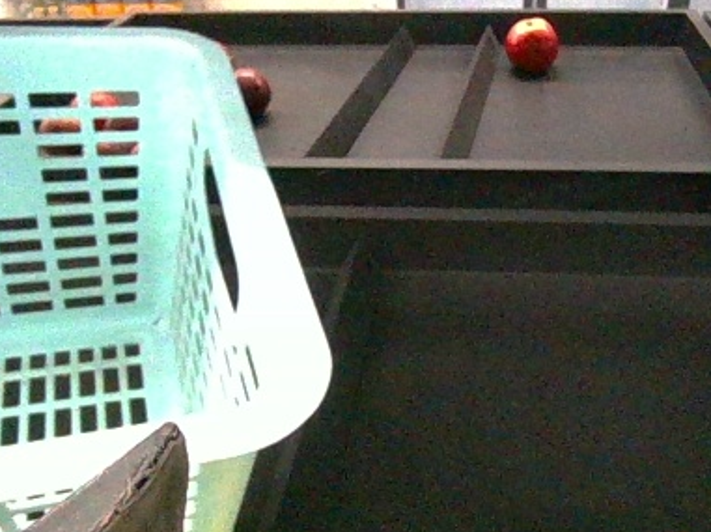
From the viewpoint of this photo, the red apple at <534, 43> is 130.9 centimetres away.
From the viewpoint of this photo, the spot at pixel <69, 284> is 49.1 centimetres away.
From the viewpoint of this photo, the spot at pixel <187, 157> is 43.7 centimetres away.
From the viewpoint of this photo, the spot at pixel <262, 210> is 31.0 centimetres away.
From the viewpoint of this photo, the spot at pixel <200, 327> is 39.6 centimetres away.
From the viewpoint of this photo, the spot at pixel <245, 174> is 32.7 centimetres away.
